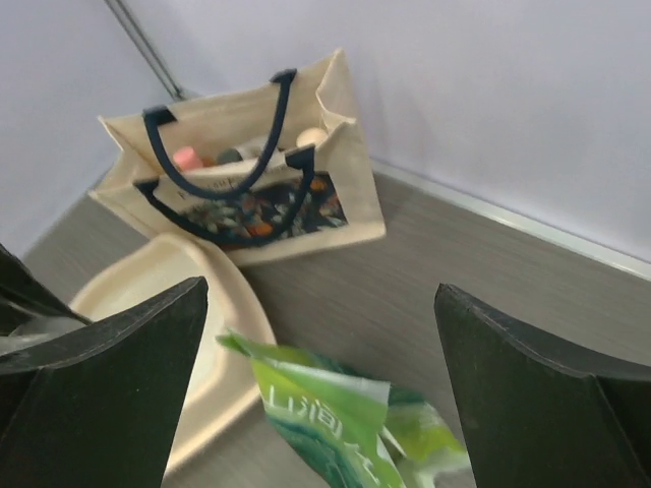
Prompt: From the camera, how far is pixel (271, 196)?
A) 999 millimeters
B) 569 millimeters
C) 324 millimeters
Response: B

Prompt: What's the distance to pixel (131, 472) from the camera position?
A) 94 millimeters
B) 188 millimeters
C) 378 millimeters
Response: A

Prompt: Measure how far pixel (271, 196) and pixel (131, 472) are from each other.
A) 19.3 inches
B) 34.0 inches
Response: A

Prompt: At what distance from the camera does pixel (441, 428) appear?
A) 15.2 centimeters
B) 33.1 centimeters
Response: B

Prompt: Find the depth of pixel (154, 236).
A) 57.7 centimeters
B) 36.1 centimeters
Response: A

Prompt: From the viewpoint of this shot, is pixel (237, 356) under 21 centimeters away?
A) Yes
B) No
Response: B

